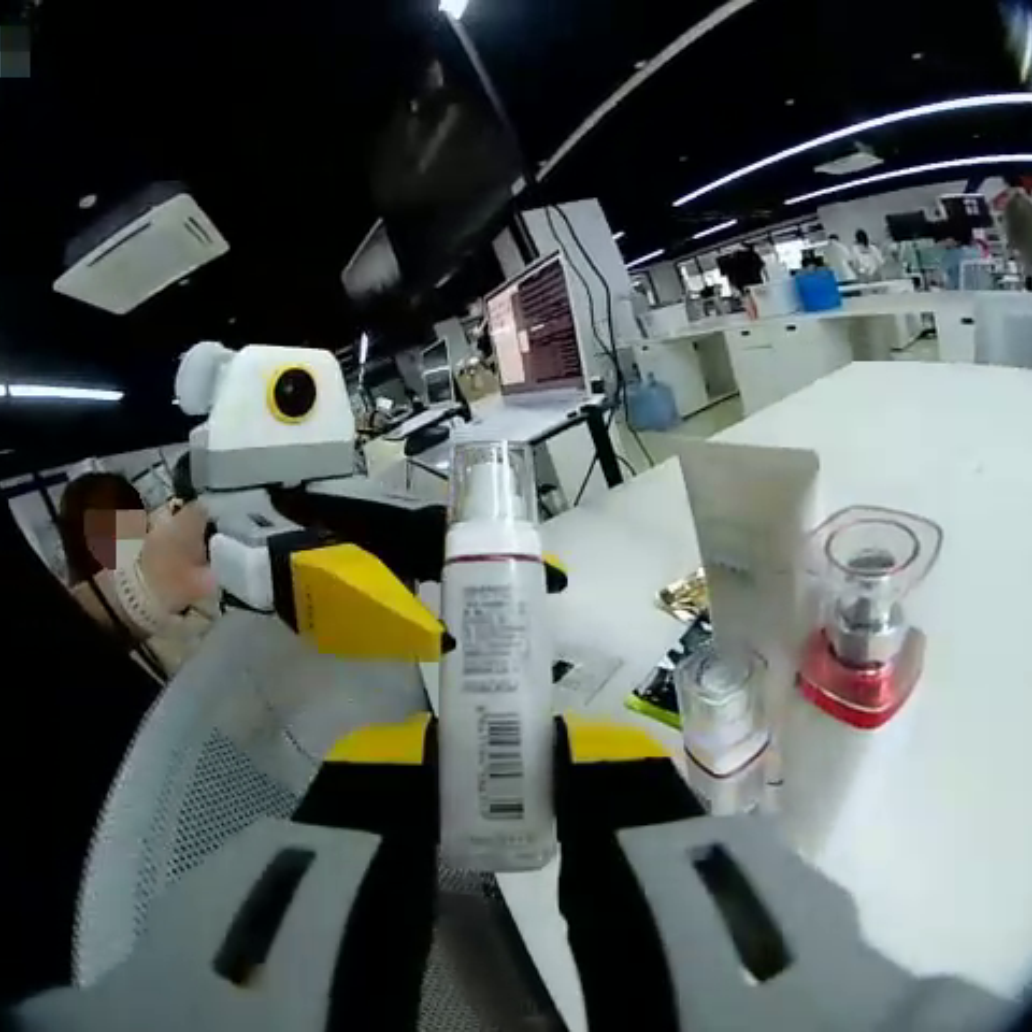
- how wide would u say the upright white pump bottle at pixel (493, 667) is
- 2.7 centimetres
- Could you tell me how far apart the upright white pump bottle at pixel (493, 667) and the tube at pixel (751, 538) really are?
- 8.8 centimetres
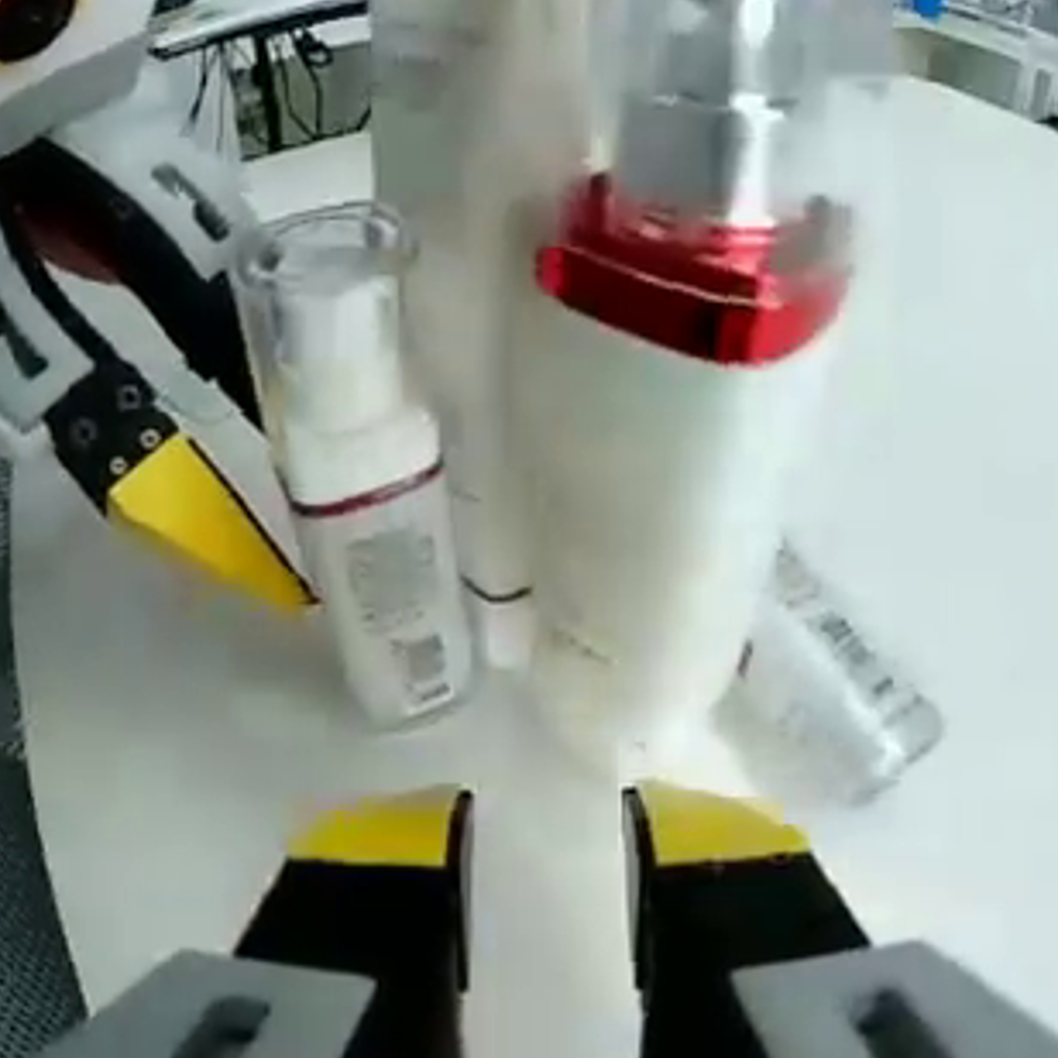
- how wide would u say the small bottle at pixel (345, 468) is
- 2.8 centimetres
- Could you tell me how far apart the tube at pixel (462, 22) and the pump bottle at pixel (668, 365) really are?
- 5.8 centimetres
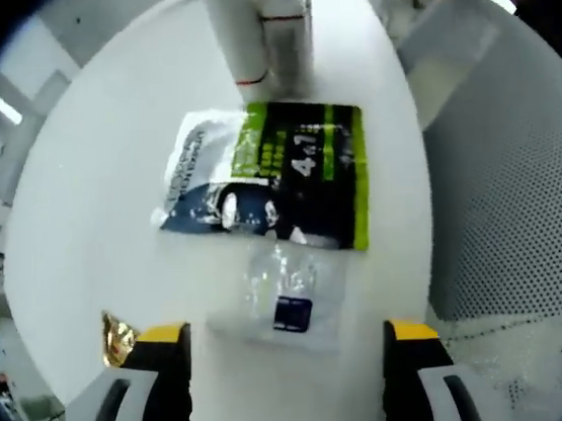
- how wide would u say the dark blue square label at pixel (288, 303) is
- 2.1 centimetres
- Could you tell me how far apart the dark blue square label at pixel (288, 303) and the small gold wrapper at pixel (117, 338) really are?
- 16.1 centimetres
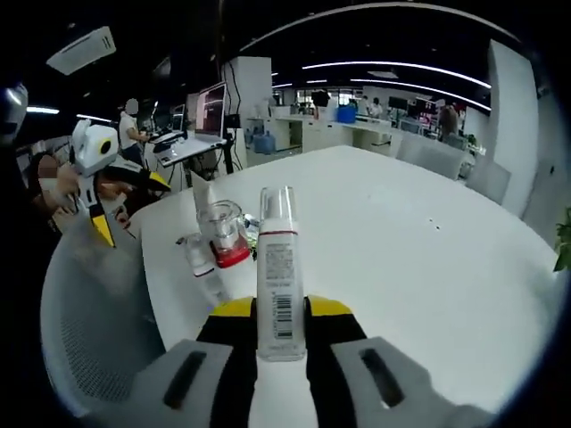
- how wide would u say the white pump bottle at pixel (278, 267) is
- 2.6 centimetres
